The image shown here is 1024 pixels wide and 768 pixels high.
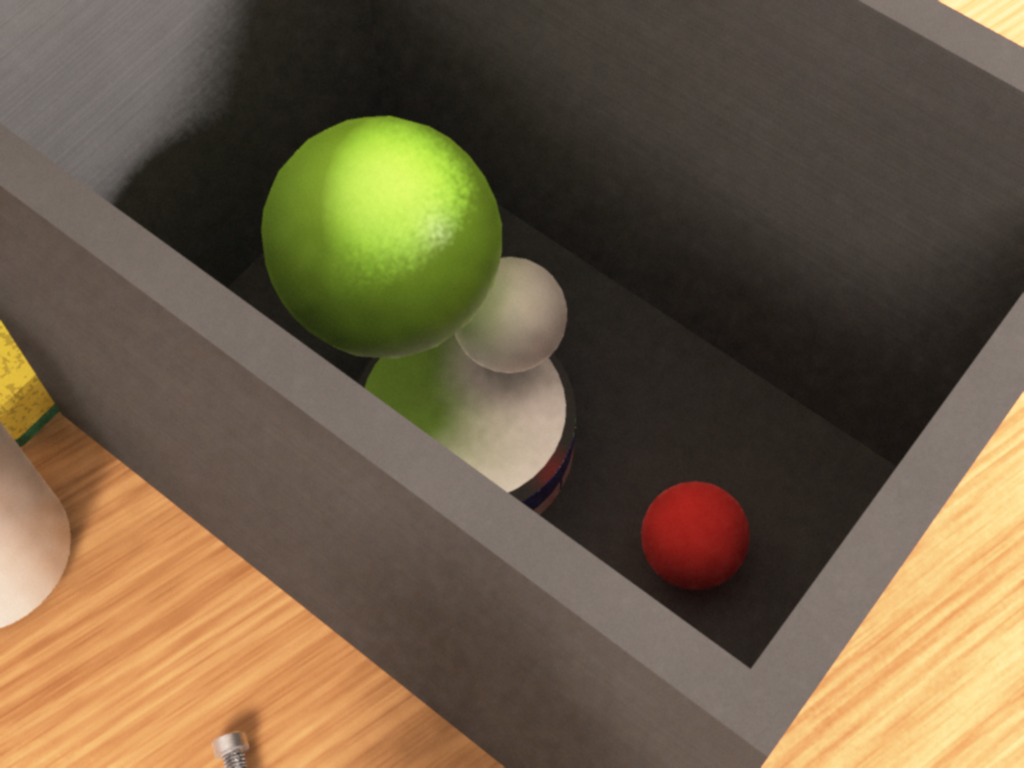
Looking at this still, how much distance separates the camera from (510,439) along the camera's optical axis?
0.534 metres

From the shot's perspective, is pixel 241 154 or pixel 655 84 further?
pixel 241 154

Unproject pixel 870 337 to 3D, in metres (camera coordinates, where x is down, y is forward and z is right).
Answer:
(-0.017, 0.512, 0.127)

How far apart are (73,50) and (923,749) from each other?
37.6cm

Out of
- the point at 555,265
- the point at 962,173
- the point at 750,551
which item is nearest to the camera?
the point at 962,173

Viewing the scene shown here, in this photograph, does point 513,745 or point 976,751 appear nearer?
point 513,745

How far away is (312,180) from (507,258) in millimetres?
91

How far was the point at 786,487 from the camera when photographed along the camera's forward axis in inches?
22.16

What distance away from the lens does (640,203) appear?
1.791ft

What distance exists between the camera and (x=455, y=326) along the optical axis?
1.595ft

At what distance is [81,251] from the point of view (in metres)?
0.362

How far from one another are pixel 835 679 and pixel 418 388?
189 mm

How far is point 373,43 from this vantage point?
58.8 centimetres

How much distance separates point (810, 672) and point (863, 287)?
213 mm

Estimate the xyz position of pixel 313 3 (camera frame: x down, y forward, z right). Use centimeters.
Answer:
(-14.1, 53.5, -7.4)

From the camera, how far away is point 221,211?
22.28 inches

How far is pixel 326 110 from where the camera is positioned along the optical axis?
0.588 m
